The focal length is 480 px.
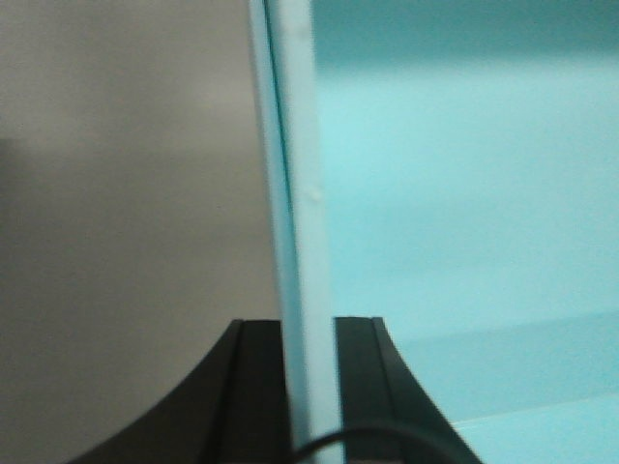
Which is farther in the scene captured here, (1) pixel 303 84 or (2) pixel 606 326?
(2) pixel 606 326

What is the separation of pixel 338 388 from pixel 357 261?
153 millimetres

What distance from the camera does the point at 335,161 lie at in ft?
0.718

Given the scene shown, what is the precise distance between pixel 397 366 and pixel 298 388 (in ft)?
0.071

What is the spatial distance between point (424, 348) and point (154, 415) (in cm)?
16.4

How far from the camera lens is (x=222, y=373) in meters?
0.085

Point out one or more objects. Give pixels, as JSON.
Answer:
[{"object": "carried bin", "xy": [464, 193]}]

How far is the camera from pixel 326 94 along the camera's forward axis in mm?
210

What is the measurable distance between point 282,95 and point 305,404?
0.048m

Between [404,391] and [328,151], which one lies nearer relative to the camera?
[404,391]

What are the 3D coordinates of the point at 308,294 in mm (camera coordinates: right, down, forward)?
(1, 13, 72)

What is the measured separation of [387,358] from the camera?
0.290 ft

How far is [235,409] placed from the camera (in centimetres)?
7.7

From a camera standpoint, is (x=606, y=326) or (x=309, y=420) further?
(x=606, y=326)

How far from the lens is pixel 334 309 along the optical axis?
0.220m

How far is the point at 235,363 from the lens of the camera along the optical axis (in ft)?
0.295

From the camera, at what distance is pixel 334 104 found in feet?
0.690

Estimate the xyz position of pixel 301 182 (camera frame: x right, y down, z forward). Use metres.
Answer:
(0.000, -0.004, 0.072)
